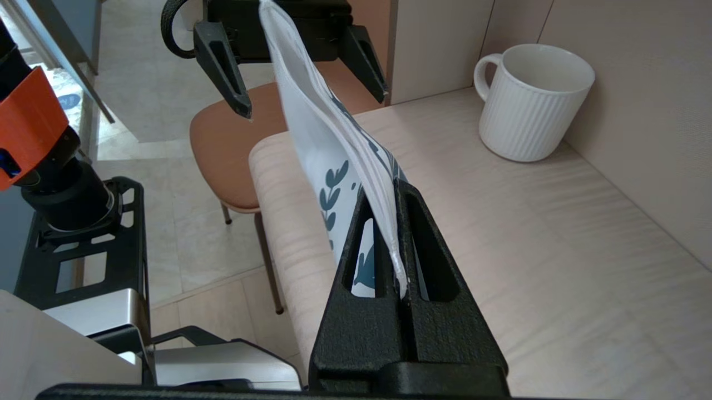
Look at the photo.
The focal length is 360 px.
Q: Does the camera see the mug @ 531,103 at a greater distance than the surface at 130,170?
A: Nope.
Q: I'm trying to figure out if the surface at 648,252 or the surface at 385,71 is closer to the camera. Which? Reply in plain English.
A: Of the two, the surface at 648,252 and the surface at 385,71, the one nearest the camera is the surface at 648,252.
Q: What's the depth of the surface at 651,370 in this frame? Reply in plain English.
A: The surface at 651,370 has a depth from the camera of 0.258 meters.
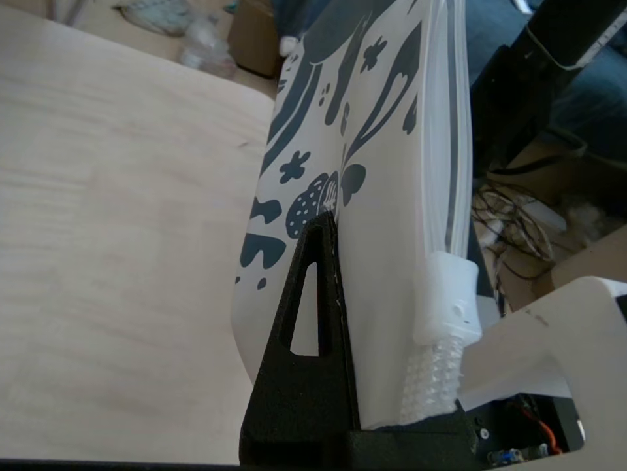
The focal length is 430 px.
Q: Does the camera see the surface at 166,105 at a greater distance than the surface at 624,184?
A: Nope.
Q: I'm trying to figure out if the surface at 38,341 or the surface at 535,227 is closer to the camera. Which? Reply in plain English.
A: Of the two, the surface at 38,341 and the surface at 535,227, the one nearest the camera is the surface at 38,341.
Q: What's the depth of the surface at 256,99 in this frame? Reply in plain English.
A: The surface at 256,99 has a depth from the camera of 0.348 meters.
